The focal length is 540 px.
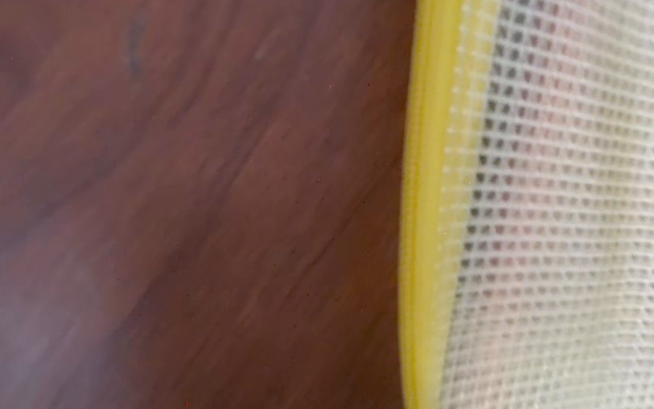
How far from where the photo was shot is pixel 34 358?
0.096 m

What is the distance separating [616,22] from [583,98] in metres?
0.014

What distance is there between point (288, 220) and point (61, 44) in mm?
42

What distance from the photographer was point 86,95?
0.290 ft

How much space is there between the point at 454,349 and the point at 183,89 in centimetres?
6.5

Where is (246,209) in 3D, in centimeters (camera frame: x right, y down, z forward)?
(-1.3, 0.0, 9.5)

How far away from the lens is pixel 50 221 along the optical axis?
0.301ft

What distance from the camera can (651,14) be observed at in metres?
0.087

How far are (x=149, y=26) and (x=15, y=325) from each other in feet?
0.155

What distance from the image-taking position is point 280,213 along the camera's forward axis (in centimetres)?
9.6

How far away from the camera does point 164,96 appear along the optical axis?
9.0 centimetres

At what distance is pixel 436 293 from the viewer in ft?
0.326

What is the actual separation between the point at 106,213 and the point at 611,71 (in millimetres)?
88

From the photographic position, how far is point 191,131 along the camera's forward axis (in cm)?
9.1

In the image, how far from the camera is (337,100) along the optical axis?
3.66 inches

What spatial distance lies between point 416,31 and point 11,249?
70mm

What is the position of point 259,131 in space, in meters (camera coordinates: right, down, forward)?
(-0.010, -0.012, 0.093)

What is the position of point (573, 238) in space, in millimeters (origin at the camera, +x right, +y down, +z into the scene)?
(48, 6, 98)
